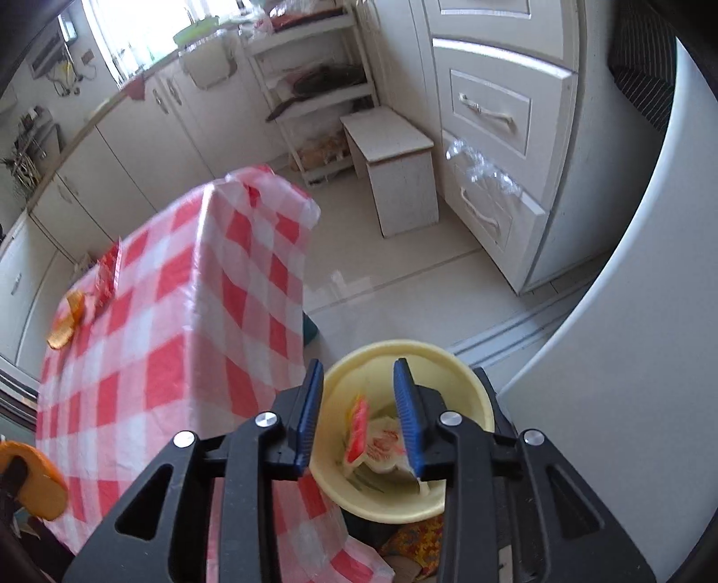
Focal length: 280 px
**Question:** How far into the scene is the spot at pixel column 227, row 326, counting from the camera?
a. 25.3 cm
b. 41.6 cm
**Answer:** a. 25.3 cm

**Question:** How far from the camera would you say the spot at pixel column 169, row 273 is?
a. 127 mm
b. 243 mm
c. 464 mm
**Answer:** b. 243 mm

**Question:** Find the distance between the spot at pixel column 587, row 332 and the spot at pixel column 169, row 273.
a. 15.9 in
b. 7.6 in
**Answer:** a. 15.9 in

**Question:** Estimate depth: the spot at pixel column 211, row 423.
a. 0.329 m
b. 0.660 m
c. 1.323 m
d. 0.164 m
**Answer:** d. 0.164 m

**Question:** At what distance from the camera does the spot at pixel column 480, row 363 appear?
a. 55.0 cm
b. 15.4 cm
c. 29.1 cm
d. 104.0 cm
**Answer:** a. 55.0 cm

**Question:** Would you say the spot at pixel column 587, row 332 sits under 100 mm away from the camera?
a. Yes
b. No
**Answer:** b. No

